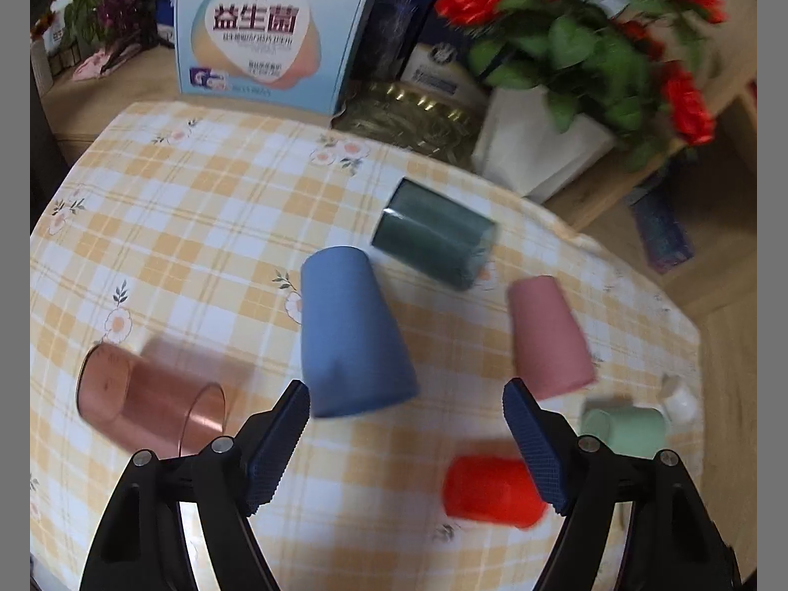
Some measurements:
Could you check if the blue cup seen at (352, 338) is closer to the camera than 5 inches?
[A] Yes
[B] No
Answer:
B
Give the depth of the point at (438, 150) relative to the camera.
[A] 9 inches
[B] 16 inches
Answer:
B
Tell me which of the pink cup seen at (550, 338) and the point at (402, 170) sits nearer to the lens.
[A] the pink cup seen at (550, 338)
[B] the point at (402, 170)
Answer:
A
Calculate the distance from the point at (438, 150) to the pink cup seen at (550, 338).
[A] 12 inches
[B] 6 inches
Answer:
A
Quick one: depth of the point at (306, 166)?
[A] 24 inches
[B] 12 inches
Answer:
B
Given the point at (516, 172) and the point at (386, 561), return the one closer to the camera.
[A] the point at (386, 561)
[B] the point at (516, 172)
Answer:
A
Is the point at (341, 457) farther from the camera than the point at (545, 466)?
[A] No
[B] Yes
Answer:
B
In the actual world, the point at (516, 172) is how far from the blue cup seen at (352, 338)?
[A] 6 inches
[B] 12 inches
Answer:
B
